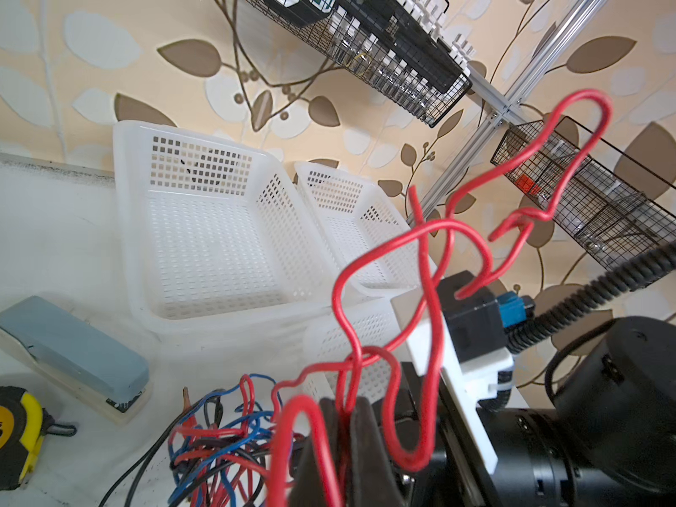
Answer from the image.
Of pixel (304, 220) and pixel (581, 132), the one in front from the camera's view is pixel (304, 220).
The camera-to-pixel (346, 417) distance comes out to 8.6cm.
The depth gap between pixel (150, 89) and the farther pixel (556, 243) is 22.6cm.
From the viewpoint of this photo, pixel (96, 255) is 38.8cm away.
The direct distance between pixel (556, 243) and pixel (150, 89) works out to 87.7cm.
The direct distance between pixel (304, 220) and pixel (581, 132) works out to 65.6cm.
